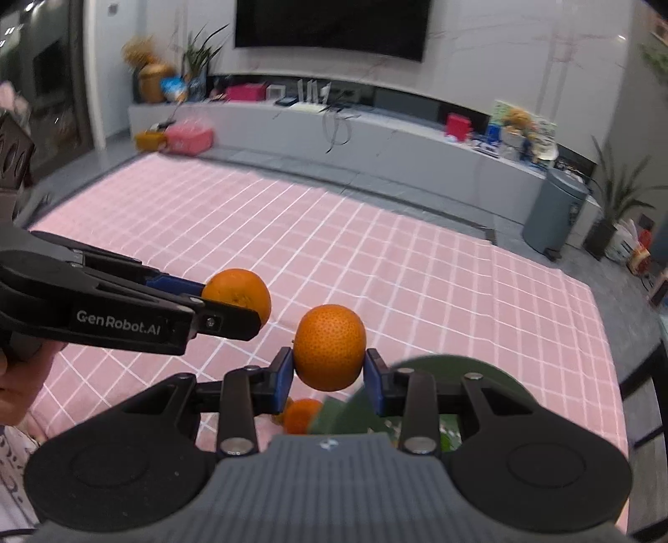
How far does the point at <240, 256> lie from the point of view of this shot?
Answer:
The camera is 0.45 m from the point at <240, 256>.
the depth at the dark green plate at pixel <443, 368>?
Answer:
Looks like 0.25 m.
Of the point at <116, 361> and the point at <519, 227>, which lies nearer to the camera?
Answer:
It looks like the point at <116, 361> is nearer.
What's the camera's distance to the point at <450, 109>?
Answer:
The point at <450, 109> sits about 1.55 m away.
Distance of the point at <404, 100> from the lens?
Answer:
Roughly 1.62 m.
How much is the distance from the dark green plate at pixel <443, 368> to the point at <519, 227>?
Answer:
Roughly 1.63 m.
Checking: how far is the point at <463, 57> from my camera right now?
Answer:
Somewhere near 1.29 m.
